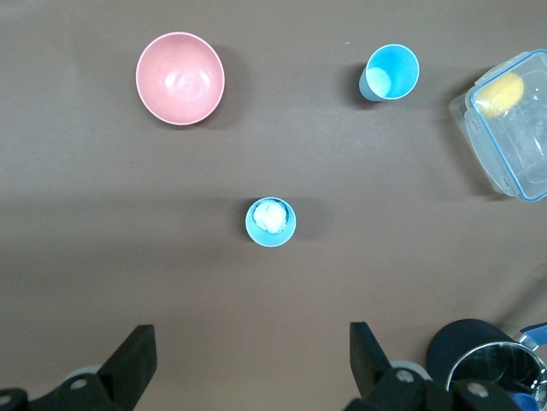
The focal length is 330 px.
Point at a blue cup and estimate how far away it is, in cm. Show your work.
Position in the image: (390, 74)
Edge pixels: (367, 62), (413, 87)
Size in the image = sqrt((413 - 367)^2 + (87 - 62)^2) = 52 px
Real size ≈ 8.1 cm
Depth = focal length * real size / size in the image = 330 * 8.1 / 52 = 51.4 cm
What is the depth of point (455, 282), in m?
0.60
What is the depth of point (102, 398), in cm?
9.5
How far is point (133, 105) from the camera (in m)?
0.55
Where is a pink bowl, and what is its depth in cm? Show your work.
Position in the image: (179, 68)
Edge pixels: (149, 110), (211, 47)
Size in the image = sqrt((211 - 149)^2 + (110 - 47)^2) = 88 px
Real size ≈ 13.5 cm
Depth = focal length * real size / size in the image = 330 * 13.5 / 88 = 50.6 cm
